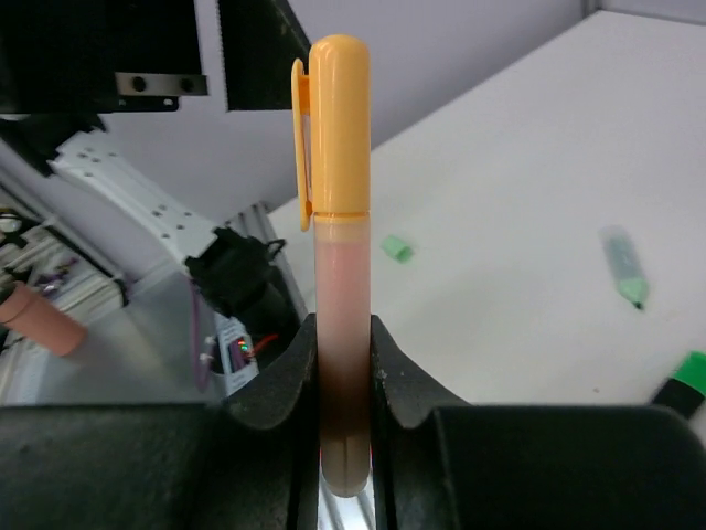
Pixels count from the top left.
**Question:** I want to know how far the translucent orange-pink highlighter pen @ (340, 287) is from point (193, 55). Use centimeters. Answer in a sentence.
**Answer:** Going straight from the translucent orange-pink highlighter pen @ (340, 287) to point (193, 55) covers 16.3 centimeters.

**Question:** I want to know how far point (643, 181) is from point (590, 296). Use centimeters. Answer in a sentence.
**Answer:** Going straight from point (643, 181) to point (590, 296) covers 16.9 centimeters.

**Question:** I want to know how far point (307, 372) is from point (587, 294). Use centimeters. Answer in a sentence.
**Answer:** Going straight from point (307, 372) to point (587, 294) covers 40.8 centimeters.

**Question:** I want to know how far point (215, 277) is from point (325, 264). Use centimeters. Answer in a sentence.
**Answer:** Going straight from point (215, 277) to point (325, 264) covers 38.8 centimeters.

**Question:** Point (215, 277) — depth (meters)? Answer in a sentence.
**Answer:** The distance between the lens and point (215, 277) is 0.465 meters.

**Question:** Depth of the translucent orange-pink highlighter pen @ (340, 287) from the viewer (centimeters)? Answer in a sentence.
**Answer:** In camera coordinates, the translucent orange-pink highlighter pen @ (340, 287) has a depth of 10.4 centimeters.

